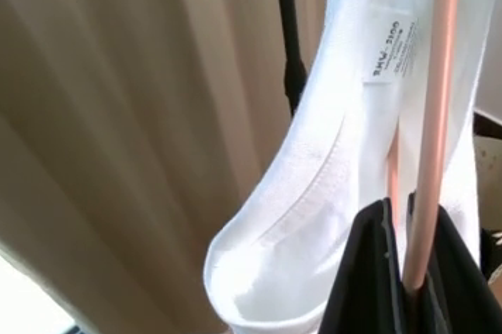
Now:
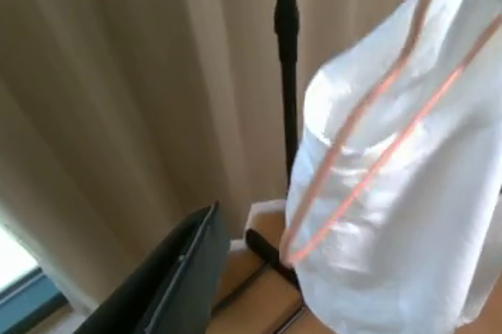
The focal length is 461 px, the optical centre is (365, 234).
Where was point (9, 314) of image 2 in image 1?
out of view
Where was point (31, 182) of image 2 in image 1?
[66, 249]
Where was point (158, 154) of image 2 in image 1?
[185, 212]
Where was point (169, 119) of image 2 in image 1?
[194, 179]
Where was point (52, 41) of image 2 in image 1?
[82, 120]
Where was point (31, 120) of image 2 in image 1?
[65, 191]
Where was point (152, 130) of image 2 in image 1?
[179, 190]
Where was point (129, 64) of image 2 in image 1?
[153, 132]
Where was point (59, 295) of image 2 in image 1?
out of view
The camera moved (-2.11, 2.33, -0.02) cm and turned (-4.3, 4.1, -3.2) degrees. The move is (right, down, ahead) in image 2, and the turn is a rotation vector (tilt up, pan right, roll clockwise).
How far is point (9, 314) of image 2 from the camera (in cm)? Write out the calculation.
Match in image 1: out of view, so can't triangulate
Depth ≈ 110.1 cm
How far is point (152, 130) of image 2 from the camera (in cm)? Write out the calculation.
Match in image 1: (179, 190)
Lens distortion: small
Corrected for the turn = (179, 190) rotated by (4.3, -4.1, 3.2) degrees = (141, 141)
Disparity in x = 141 − 152 = -11 px
Pixels from centre = 141 − 365 = -224 px
Depth = (focal length × move right − pixels from centre × move ahead) / disparity = (461 × (-2.11) − (-224) × (-0.02)) / (-11) = (-972.71 − 4.48) / (-11) = -977.19 / (-11) = 88.8 cm
